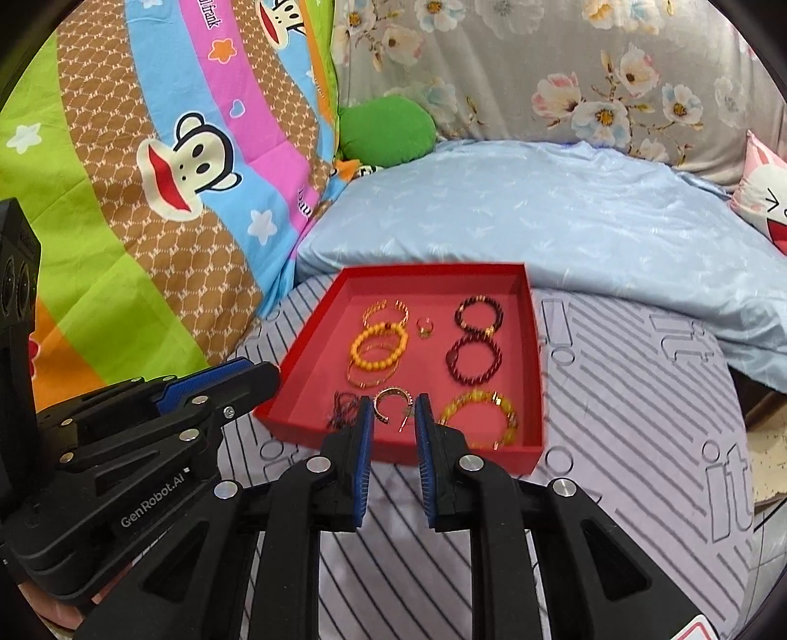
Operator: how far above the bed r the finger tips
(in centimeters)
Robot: 12.8
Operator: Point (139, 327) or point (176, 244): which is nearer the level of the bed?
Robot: point (139, 327)
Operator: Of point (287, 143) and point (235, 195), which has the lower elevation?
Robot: point (235, 195)
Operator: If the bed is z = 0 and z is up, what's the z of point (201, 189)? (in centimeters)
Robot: 21.6
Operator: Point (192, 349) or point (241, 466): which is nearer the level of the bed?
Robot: point (241, 466)
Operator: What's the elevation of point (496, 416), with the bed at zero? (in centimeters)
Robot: 0.0
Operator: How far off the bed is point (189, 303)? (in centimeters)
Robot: 8.8
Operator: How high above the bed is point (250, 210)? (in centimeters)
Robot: 14.4
